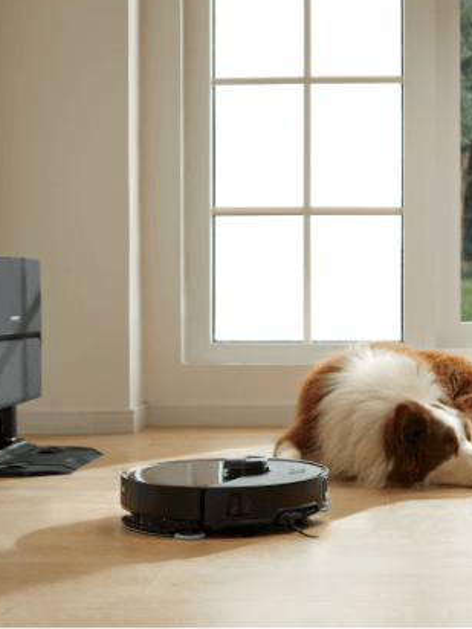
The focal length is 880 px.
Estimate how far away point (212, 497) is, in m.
1.509
